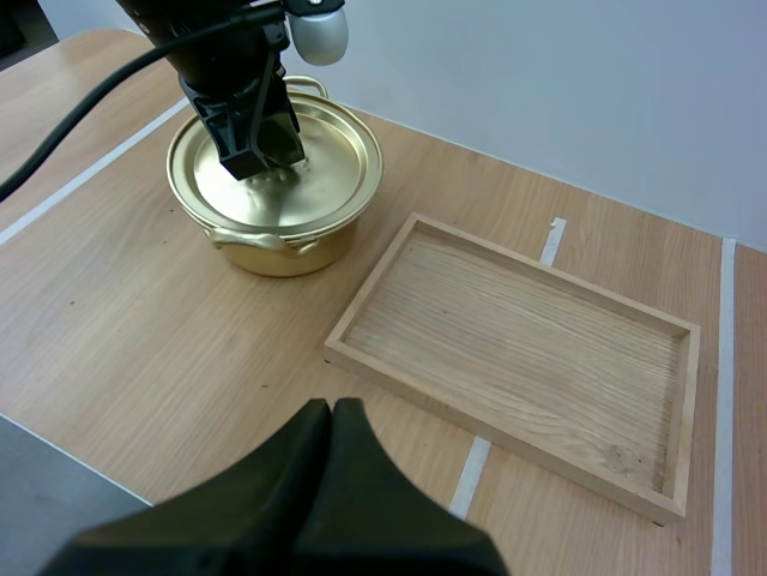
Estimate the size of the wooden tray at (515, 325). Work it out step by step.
True size ≈ 26.1 cm
Opposite edges: (370, 274), (692, 431)
Size in pixels = sqrt((692 - 370)^2 + (431 - 274)^2) = 358 px
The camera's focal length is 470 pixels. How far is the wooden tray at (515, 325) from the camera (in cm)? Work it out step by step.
Depth = focal length * true size / size in pixels = 470 * 26.1 / 358 = 34.3 cm
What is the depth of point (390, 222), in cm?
45.1
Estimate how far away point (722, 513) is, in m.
0.313
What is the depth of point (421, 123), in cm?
53.2
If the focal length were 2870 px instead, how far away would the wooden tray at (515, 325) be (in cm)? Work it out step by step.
Depth = focal length * true size / size in pixels = 2870 * 26.1 / 358 = 209.2 cm
